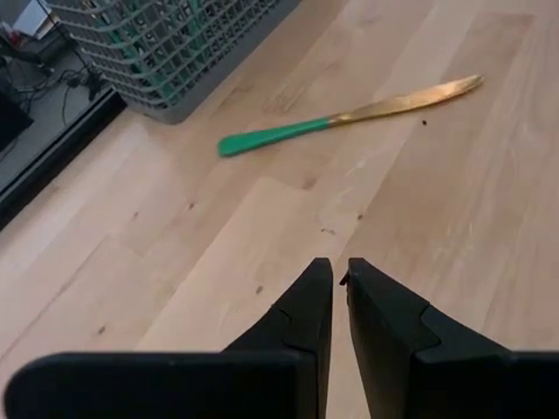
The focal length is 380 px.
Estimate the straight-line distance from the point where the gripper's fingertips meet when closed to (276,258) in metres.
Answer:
0.157

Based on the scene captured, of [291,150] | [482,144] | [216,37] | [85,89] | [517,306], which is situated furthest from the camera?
[85,89]

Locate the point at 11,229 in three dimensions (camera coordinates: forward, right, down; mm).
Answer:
(369, -254, 19)

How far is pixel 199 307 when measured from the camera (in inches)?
10.26

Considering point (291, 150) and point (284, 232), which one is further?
point (291, 150)

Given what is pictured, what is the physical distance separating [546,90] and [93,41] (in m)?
0.371

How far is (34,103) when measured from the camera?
226.5cm

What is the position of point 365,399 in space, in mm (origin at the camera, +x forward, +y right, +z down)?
(199, 46, 103)

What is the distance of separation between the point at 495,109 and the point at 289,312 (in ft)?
0.921

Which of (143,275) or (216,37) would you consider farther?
(216,37)

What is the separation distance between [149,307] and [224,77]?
247 mm

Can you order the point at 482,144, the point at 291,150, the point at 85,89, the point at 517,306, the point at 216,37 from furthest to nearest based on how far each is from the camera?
1. the point at 85,89
2. the point at 216,37
3. the point at 291,150
4. the point at 482,144
5. the point at 517,306

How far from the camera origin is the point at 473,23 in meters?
0.338

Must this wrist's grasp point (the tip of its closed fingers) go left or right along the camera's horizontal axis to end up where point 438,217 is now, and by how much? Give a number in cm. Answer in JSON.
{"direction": "right", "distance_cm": 8.9}

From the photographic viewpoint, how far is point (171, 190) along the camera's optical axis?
0.333 m

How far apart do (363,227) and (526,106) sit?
157 mm

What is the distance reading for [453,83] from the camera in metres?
0.302

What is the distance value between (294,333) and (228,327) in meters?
0.195

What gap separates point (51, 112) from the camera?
215.1cm

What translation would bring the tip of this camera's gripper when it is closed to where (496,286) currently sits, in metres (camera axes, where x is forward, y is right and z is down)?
(0.101, 0.109, 0.025)

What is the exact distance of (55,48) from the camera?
8.043 feet

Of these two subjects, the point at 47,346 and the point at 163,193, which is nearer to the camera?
the point at 47,346

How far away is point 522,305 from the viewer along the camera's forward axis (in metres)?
0.201

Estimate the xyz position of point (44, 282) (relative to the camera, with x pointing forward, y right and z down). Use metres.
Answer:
(0.317, -0.192, 0.060)

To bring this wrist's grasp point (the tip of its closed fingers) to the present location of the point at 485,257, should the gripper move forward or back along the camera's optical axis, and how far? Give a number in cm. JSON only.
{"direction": "forward", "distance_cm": 11.2}

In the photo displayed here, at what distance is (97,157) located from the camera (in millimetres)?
393

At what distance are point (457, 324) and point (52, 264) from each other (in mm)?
343
